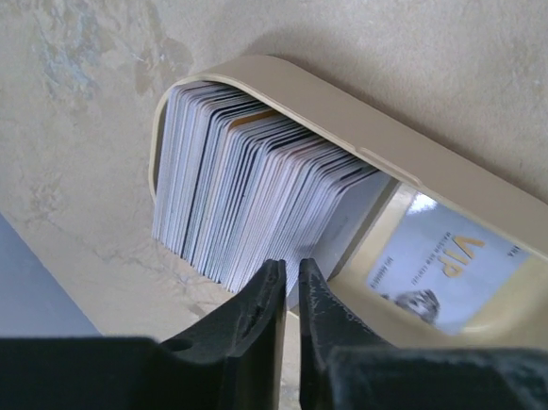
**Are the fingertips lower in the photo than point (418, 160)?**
yes

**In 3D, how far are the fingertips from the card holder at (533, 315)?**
approx 116 millimetres

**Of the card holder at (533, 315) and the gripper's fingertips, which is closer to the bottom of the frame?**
the card holder at (533, 315)

